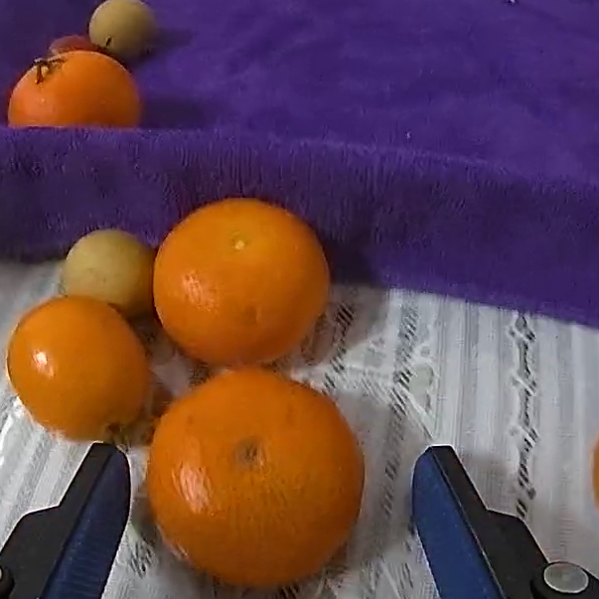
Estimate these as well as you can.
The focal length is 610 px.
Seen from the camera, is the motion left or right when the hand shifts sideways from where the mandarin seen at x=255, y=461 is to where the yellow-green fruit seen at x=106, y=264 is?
Left

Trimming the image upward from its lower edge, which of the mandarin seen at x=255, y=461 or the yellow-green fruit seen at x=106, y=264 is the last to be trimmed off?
The yellow-green fruit

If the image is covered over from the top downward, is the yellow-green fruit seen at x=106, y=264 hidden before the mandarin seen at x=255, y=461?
Yes

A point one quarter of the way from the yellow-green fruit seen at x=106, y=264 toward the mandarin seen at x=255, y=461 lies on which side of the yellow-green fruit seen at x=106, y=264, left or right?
Right

